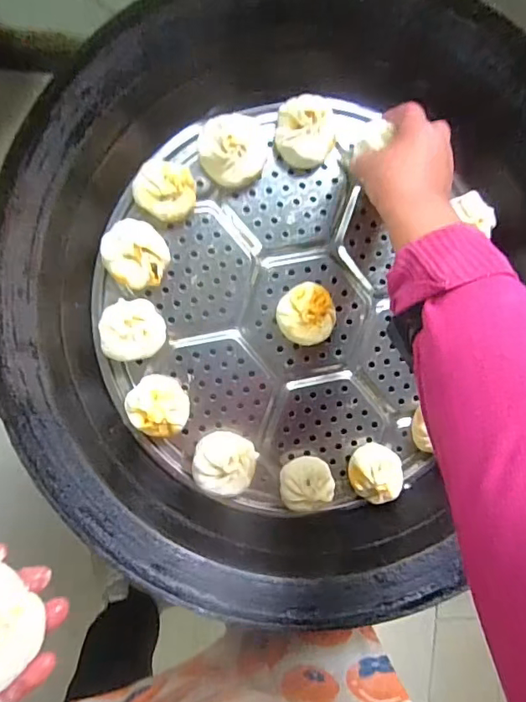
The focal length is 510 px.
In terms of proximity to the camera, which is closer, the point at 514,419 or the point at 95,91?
the point at 514,419

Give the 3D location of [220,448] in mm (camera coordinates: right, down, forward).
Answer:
(-43, 101, 526)

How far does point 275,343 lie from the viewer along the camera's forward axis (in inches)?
22.06

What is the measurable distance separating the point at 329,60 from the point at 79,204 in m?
0.273

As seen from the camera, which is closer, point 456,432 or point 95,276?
point 456,432

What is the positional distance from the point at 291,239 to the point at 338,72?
163 millimetres

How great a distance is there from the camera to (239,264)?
552 mm

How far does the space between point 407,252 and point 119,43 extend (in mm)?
293

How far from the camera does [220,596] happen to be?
476 millimetres

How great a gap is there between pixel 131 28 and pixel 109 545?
442 mm

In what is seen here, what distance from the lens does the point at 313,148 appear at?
52.9 centimetres

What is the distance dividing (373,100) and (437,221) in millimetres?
199

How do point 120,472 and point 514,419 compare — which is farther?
point 120,472

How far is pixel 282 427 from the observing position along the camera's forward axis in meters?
0.566

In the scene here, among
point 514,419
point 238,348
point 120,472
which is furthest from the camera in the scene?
point 238,348

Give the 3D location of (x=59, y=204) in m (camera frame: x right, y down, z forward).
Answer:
(-0.180, -0.128, 0.458)

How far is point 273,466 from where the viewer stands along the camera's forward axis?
56.6 cm

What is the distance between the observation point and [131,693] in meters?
0.621

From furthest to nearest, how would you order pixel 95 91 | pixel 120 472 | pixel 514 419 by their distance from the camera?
pixel 120 472 → pixel 95 91 → pixel 514 419

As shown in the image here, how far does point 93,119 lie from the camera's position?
45.1cm

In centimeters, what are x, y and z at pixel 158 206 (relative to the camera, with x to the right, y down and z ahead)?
(-10.2, -14.1, 50.7)

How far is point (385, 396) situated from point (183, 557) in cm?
27.6

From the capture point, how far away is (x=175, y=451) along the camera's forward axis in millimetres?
556
